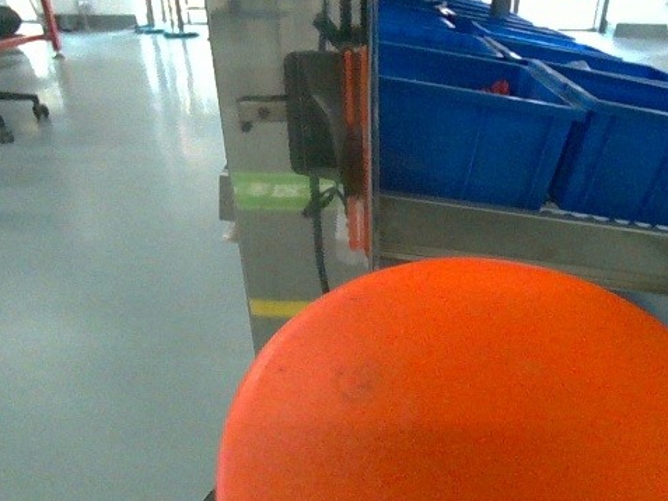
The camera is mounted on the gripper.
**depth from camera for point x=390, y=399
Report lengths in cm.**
7.0cm

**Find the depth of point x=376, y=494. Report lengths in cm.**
6.3cm

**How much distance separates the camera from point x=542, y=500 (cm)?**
6.0cm

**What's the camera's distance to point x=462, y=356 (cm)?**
7.3cm

